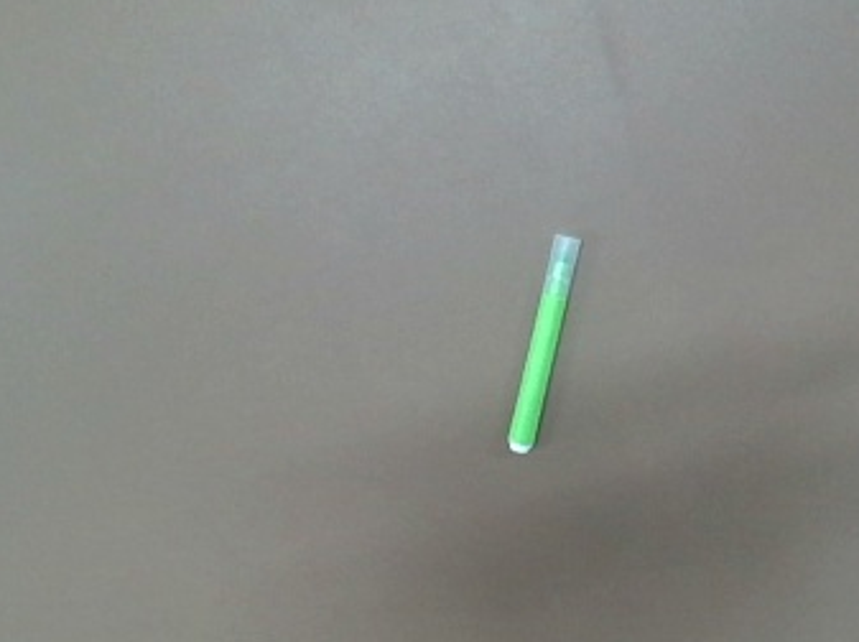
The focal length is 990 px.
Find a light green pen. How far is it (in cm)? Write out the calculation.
Pixel: (562, 258)
Endpoints: (518, 452), (569, 236)
Apparent size = √((569 − 518)² + (452 − 236)²) = 222 px
Real size ≈ 13.1 cm
Depth = focal length × real size ÷ apparent size = 990 × 13.1 ÷ 222 = 58.4 cm
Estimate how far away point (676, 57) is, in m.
0.556
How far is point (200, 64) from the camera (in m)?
0.566
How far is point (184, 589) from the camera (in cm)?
62.0
